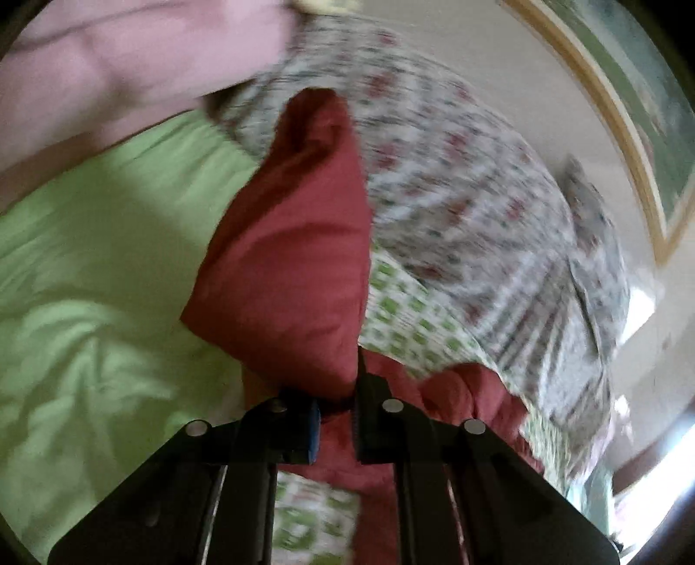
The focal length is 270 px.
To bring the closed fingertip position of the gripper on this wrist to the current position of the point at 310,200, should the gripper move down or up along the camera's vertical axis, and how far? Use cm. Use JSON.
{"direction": "up", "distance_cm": 6.0}

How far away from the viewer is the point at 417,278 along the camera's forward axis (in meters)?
0.446

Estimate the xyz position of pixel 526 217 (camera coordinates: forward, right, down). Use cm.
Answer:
(35.3, 31.8, -11.0)

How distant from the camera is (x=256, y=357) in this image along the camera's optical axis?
0.260 ft

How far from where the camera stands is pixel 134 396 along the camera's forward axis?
0.492ft

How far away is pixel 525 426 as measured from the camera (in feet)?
1.666

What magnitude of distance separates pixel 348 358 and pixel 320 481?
18.8cm

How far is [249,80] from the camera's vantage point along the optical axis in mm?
314

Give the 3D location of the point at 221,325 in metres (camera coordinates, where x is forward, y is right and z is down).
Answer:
(0.074, -0.033, 0.012)

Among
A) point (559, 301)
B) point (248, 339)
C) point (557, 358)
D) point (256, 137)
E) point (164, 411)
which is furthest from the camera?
point (557, 358)

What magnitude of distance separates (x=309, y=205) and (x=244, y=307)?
0.035m

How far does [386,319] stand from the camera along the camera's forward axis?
427mm

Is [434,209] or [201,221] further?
[434,209]

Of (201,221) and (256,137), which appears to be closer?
(201,221)

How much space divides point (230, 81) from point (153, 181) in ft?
0.583

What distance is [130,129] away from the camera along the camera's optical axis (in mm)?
235

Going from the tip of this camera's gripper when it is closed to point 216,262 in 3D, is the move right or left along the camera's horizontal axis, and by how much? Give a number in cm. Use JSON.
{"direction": "left", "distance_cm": 3.3}

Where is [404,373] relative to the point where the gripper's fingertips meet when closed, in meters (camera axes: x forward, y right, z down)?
(0.183, 0.087, 0.077)

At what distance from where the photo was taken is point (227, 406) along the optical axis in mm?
200

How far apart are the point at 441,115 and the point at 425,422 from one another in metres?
0.398

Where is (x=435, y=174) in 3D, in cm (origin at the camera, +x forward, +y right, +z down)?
(35.3, 14.9, -16.2)

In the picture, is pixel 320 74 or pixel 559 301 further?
pixel 559 301

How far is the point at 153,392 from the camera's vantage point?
16.4 centimetres

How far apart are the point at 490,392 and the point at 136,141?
0.674 m

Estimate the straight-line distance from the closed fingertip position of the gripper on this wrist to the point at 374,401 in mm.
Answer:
53

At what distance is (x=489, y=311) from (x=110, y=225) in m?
0.600

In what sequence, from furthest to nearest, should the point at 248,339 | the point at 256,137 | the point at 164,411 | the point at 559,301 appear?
1. the point at 559,301
2. the point at 256,137
3. the point at 164,411
4. the point at 248,339
